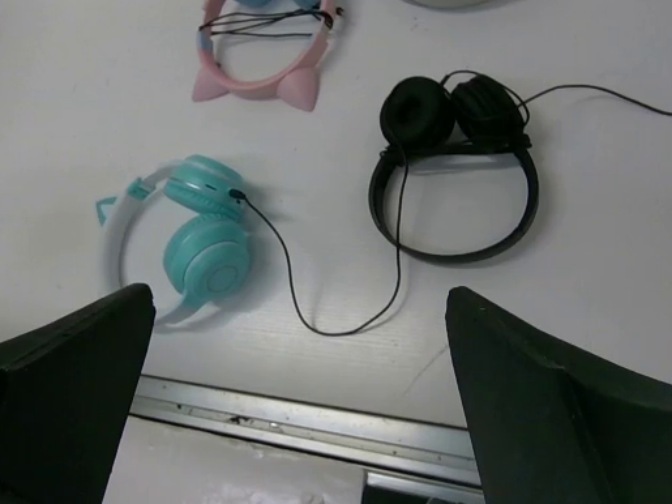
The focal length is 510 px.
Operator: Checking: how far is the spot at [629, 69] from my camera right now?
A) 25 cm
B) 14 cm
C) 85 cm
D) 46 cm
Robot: D
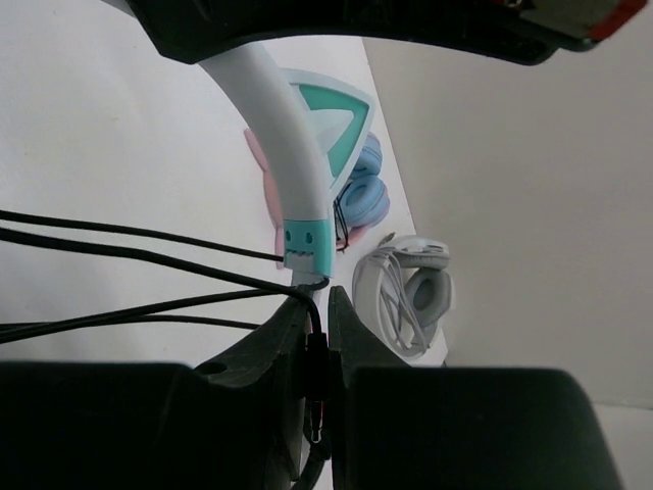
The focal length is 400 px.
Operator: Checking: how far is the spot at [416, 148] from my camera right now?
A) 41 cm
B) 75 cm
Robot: B
